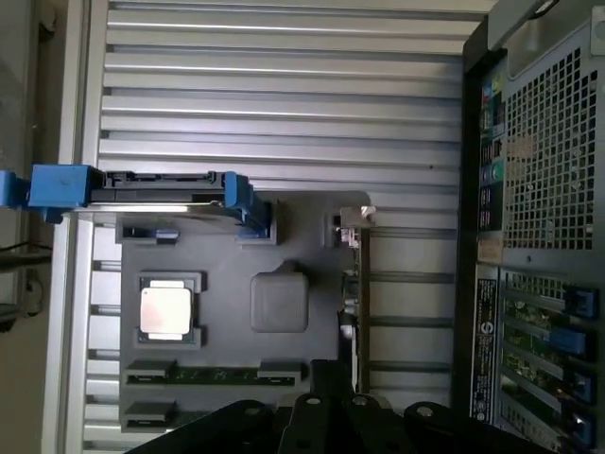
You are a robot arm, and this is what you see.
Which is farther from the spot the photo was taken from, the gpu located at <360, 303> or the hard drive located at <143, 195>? the gpu
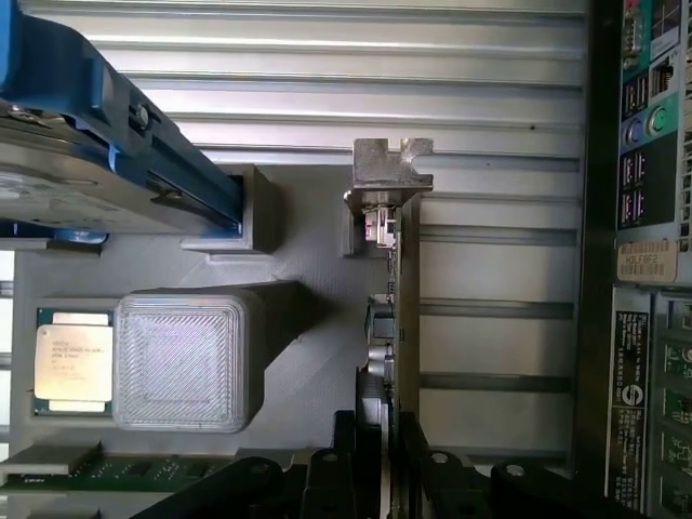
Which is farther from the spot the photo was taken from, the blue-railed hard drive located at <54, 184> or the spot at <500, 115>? the spot at <500, 115>
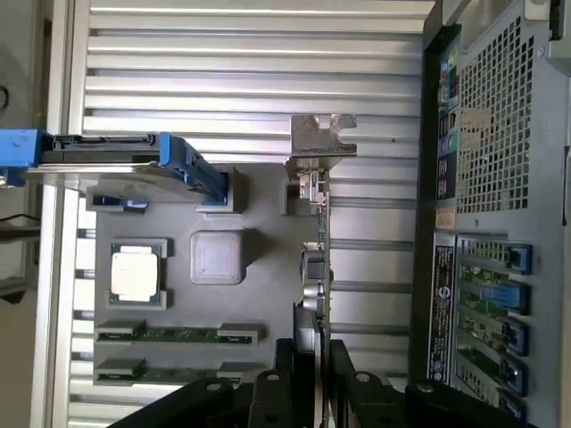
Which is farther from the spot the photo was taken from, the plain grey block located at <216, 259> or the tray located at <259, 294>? the tray
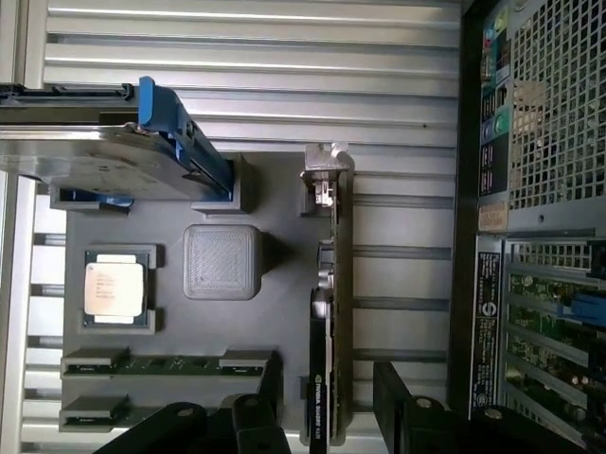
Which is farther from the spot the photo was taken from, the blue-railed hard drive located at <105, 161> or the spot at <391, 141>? the spot at <391, 141>
